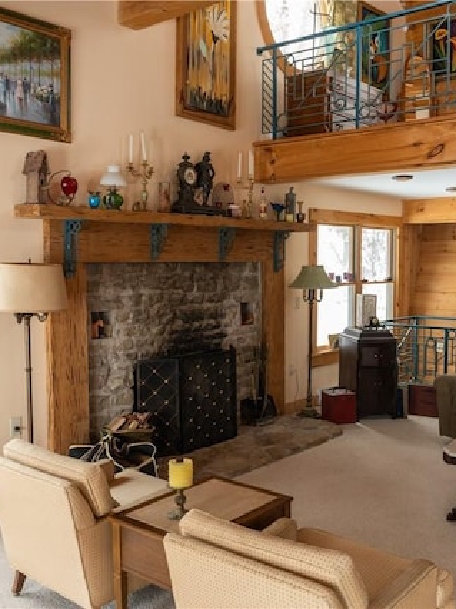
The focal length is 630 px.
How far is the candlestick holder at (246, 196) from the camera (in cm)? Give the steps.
Endpoints: (244, 176), (250, 218)
Actual span ≈ 37.4 cm
Span in the image = √((250 - 244)² + (218 - 176)²) = 42 px
Distance = focal length × actual span / span in the image = 630 × 37.4 / 42 = 561.0 cm
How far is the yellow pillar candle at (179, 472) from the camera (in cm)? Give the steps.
Endpoints: (180, 458), (180, 490)
Actual span ≈ 12.6 cm
Span in the image = 490 - 458 = 32 px
Distance = focal length × actual span / span in the image = 630 × 12.6 / 32 = 248.1 cm
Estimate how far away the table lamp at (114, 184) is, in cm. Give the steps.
Endpoints: (113, 164), (113, 209)
Actual span ≈ 30.4 cm
Span in the image = 209 - 164 = 45 px
Distance = focal length × actual span / span in the image = 630 × 30.4 / 45 = 425.6 cm
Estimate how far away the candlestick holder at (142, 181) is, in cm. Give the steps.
Endpoints: (139, 160), (147, 209)
Actual span ≈ 35.8 cm
Span in the image = √((147 - 139)² + (209 - 160)²) = 50 px
Distance = focal length × actual span / span in the image = 630 × 35.8 / 50 = 451.1 cm
